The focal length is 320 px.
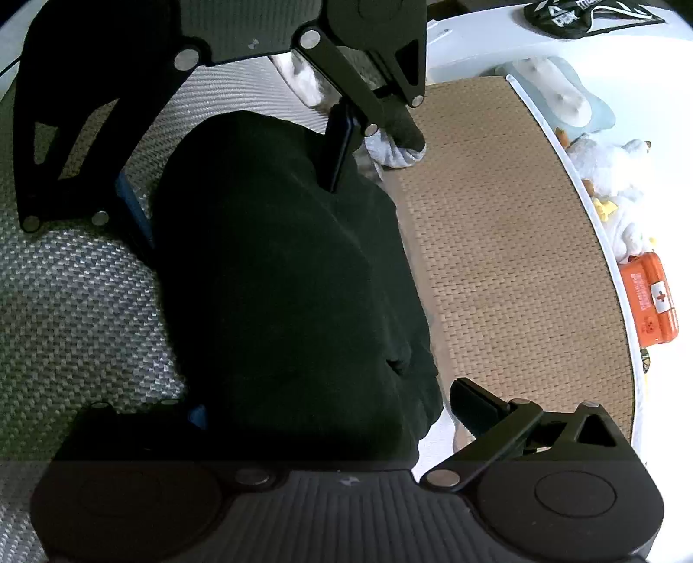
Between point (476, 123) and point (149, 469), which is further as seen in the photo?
point (476, 123)

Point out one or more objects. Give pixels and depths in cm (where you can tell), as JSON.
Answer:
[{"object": "grey cushion", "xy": [78, 312]}, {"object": "white plush toy", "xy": [615, 173]}, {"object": "orange first-aid case", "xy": [650, 299]}, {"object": "garment", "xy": [282, 282]}, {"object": "tan woven mat", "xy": [511, 260], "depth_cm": 54.3}, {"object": "grey cloth", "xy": [394, 152], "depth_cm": 59.0}]

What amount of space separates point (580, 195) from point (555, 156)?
0.338 ft

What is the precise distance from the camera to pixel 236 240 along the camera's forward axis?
0.117 m

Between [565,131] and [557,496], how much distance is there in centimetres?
89.0

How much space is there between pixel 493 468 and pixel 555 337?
22.04 inches

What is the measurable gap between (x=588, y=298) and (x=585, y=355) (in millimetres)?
109

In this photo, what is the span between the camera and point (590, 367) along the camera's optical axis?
0.472 metres

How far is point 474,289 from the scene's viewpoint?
54.8 cm

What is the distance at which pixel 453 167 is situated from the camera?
23.74 inches

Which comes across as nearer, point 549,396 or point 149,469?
point 149,469

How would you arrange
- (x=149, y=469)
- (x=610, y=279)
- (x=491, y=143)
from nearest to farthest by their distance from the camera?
(x=149, y=469), (x=610, y=279), (x=491, y=143)

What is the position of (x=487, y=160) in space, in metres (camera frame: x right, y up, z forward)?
(0.288, 0.309, 0.590)

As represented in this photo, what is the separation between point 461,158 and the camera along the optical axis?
1.977 feet

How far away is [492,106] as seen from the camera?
1.993 feet

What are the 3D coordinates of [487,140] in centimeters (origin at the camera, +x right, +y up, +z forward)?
(30.0, 36.4, 59.7)

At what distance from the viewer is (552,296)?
1.684ft

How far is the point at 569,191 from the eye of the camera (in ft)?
1.758
